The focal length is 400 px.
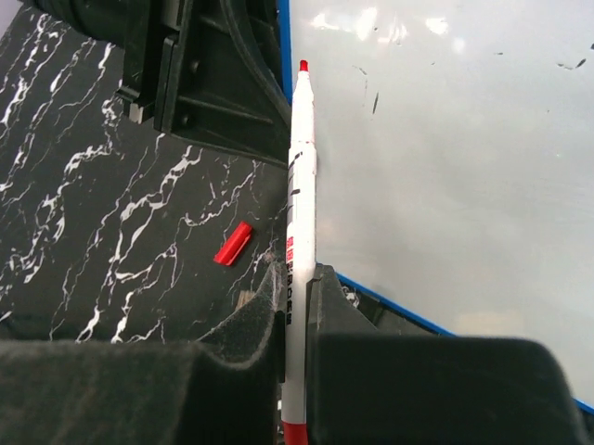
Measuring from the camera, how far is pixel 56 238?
1.440 ft

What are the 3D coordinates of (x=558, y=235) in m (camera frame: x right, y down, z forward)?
(0.118, 0.006, 0.173)

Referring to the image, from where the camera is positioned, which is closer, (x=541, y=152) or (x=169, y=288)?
(x=541, y=152)

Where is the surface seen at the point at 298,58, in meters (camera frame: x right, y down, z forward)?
(0.001, -0.079, 0.194)

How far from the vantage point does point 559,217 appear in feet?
0.548

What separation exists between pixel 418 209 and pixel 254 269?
17.5cm

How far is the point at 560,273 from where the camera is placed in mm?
184

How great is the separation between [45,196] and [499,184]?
1.531 feet

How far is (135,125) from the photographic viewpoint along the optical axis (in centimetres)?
44.1

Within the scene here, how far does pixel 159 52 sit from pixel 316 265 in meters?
0.132

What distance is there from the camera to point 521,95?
0.145m

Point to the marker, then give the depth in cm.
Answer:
[302,168], 13.8 cm

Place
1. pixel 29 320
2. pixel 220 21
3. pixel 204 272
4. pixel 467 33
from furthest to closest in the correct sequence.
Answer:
1. pixel 29 320
2. pixel 204 272
3. pixel 220 21
4. pixel 467 33

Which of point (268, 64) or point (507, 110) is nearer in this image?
point (507, 110)

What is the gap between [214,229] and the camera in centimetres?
37.0

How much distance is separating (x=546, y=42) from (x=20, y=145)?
556 mm

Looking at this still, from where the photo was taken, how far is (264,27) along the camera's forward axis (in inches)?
7.78

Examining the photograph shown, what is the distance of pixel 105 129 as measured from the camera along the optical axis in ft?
1.499
